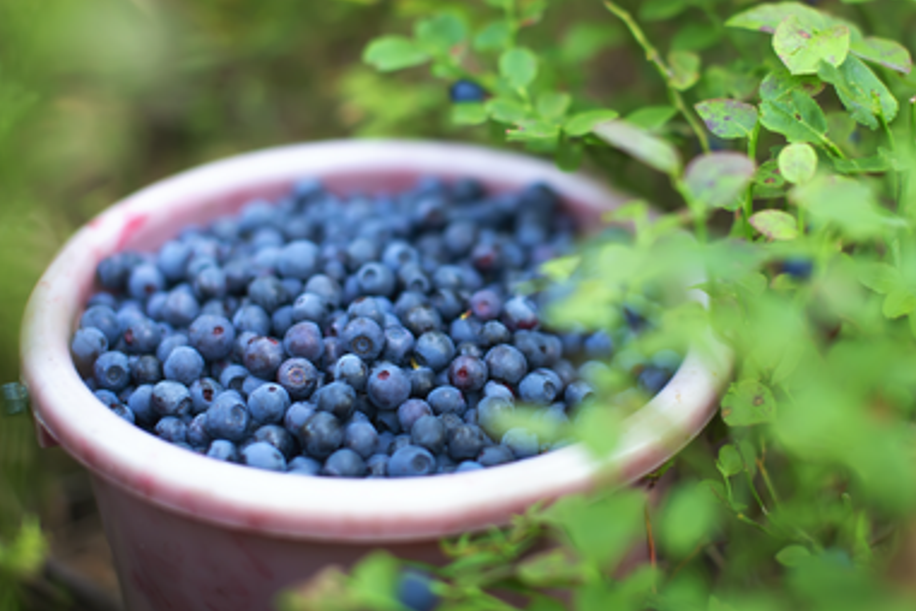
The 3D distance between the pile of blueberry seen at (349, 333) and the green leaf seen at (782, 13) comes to 10.1 centimeters.
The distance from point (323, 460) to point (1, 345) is 11.2 centimeters.
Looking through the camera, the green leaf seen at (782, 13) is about 21.9 centimeters away.
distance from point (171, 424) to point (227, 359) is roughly 2.1 centimeters
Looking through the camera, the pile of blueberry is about 21.9 centimeters away.
